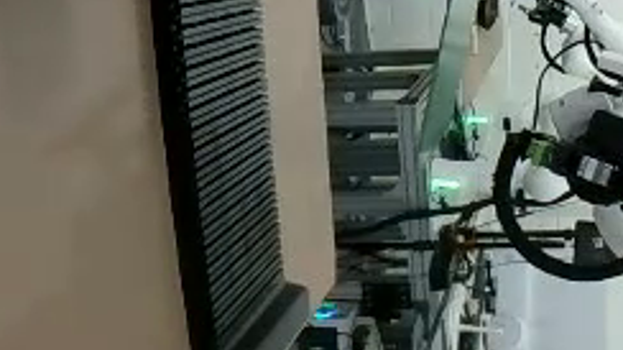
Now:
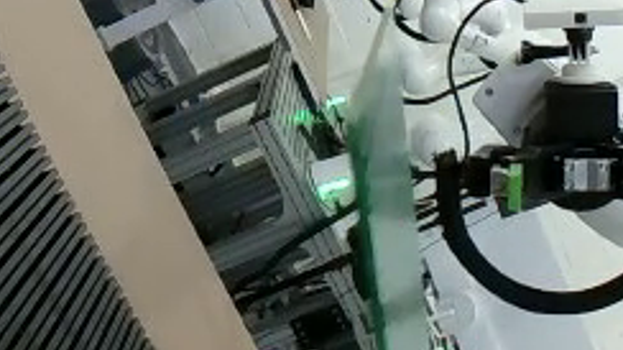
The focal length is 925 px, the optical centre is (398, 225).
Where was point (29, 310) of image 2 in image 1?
[220, 111]
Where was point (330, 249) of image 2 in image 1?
[421, 234]
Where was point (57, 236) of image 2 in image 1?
[249, 82]
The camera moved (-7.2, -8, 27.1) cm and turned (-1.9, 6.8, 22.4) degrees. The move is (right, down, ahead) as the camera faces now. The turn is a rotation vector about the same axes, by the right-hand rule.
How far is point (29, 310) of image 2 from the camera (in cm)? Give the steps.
In image 1: (220, 111)
Lens distortion: too large to triangulate
Depth by eye: about 44.2 cm
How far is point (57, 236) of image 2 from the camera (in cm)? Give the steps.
In image 1: (249, 82)
Lens distortion: too large to triangulate
Depth by eye: about 50.6 cm
